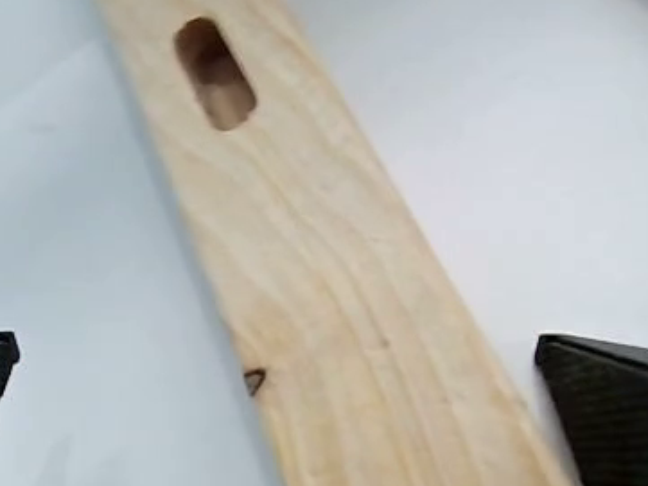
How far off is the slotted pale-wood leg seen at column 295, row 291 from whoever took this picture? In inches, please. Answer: 3.7
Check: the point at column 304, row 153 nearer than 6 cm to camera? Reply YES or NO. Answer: NO
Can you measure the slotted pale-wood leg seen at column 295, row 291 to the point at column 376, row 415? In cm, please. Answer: 2.6
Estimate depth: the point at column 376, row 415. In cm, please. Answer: 8.3
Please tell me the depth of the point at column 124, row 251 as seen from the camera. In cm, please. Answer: 13.1
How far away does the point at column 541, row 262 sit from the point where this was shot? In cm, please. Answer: 11.0
